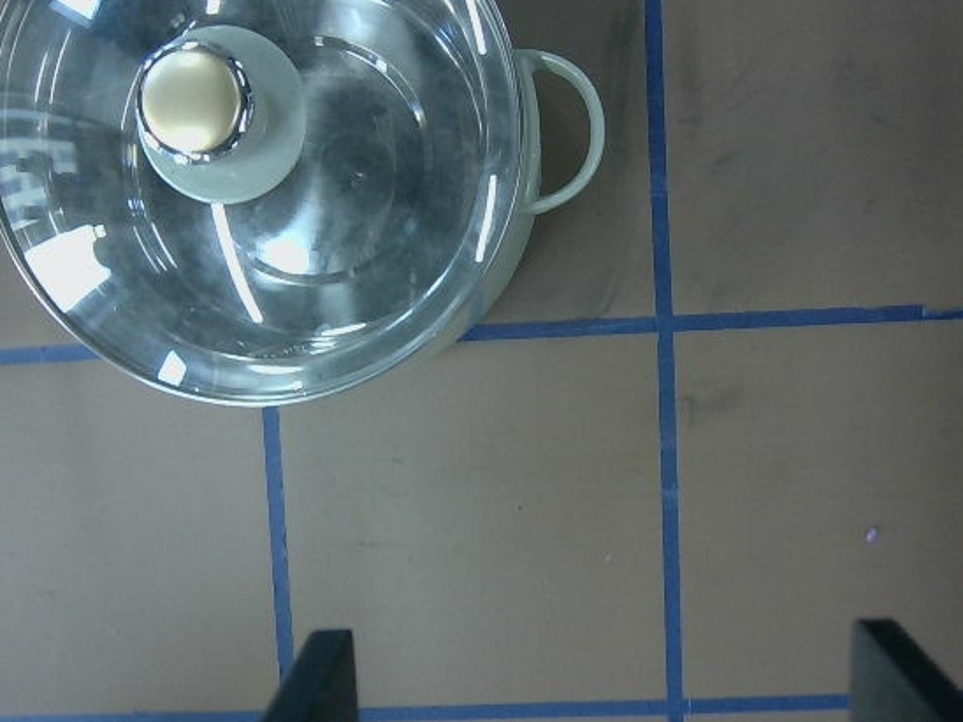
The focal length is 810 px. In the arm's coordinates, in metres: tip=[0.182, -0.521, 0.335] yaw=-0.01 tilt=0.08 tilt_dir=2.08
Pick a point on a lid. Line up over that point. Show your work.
Lid: pixel (253, 143)
Going straight down, the gripper lands at: (582, 425)
Offset right in the picture ~ -0.122 m
Offset up in the picture ~ 0.132 m
Picture right, in the arm's axes = (cos(yaw), sin(yaw)) = (cos(-0.01), sin(-0.01)) = (1.000, -0.010)
Picture up, in the arm's axes = (-sin(yaw), cos(yaw)) = (0.010, 1.000)
Move = offset right * picture right + offset up * picture up = -0.122 * (1.000, -0.010) + 0.132 * (0.010, 1.000) = (-0.121, 0.133) m
Target = tip + move = (0.182, -0.521) + (-0.121, 0.133) = (0.061, -0.388) m
Distance to move = sqrt((-0.121)**2 + 0.133**2) = 0.180 m
Lined up already (within 0.02 m)? 0.180 >= 0.02, so no
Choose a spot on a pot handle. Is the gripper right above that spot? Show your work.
Pot handle: pixel (538, 60)
Going straight down, the gripper lands at: (582, 425)
Offset right in the picture ~ -0.018 m
Offset up in the picture ~ 0.179 m
Picture right, in the arm's axes = (cos(yaw), sin(yaw)) = (cos(-0.01), sin(-0.01)) = (1.000, -0.010)
Picture up, in the arm's axes = (-sin(yaw), cos(yaw)) = (0.010, 1.000)
Move = offset right * picture right + offset up * picture up = -0.018 * (1.000, -0.010) + 0.179 * (0.010, 1.000) = (-0.016, 0.179) m
Target = tip + move = (0.182, -0.521) + (-0.016, 0.179) = (0.166, -0.342) m
Distance to move = sqrt((-0.016)**2 + 0.179**2) = 0.180 m
Lined up (within 0.02 m)? 0.180 >= 0.02, so no
